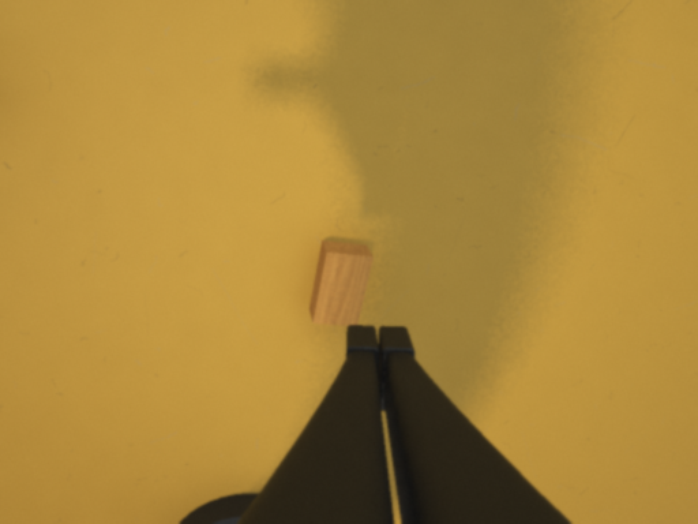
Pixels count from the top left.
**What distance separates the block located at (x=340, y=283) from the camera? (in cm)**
26.6cm

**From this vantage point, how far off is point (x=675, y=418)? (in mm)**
388mm

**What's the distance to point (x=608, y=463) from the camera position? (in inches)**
15.5in

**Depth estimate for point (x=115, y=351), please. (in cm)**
27.3cm

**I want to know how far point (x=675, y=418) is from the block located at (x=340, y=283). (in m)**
0.292m

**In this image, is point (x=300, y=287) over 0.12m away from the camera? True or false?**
true

